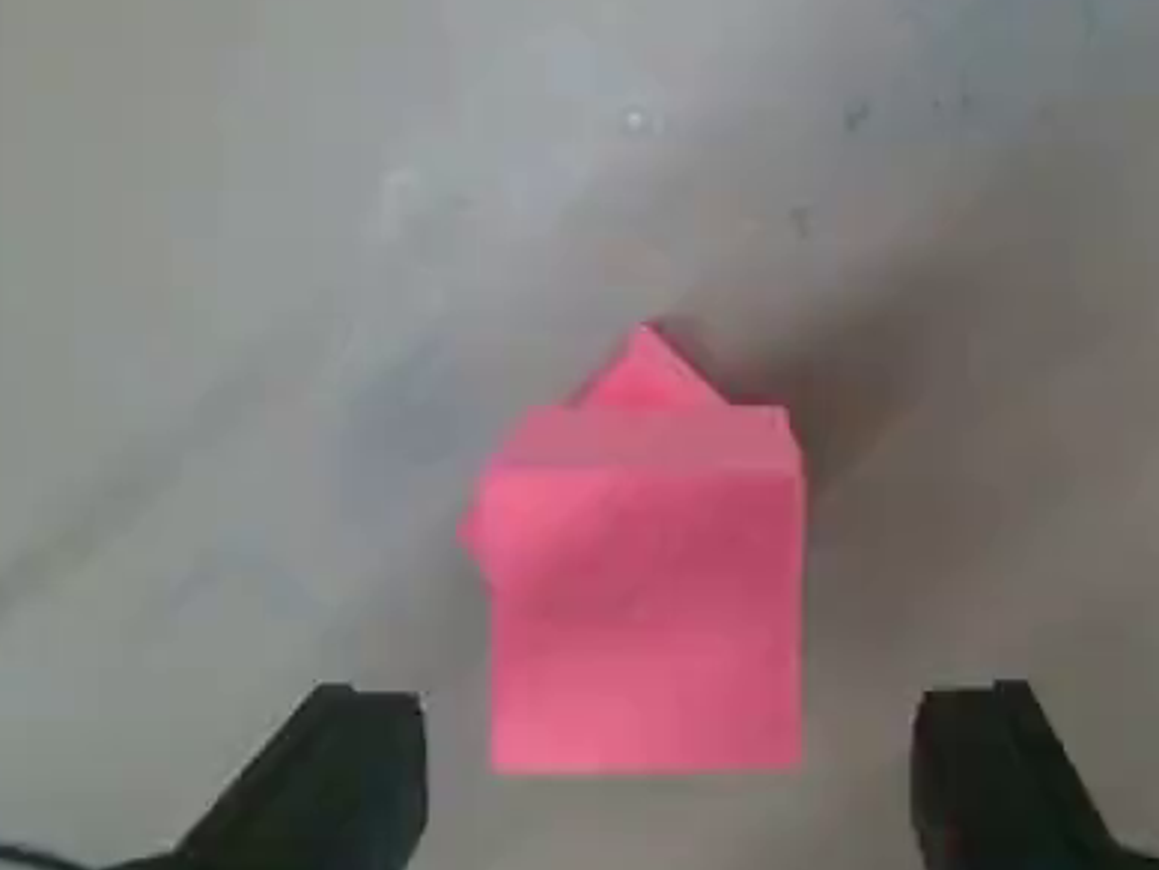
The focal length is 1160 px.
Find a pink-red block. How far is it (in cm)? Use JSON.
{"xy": [633, 528], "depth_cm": 21.3}
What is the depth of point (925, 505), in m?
0.340
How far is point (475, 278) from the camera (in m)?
0.324
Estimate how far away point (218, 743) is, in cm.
33.9
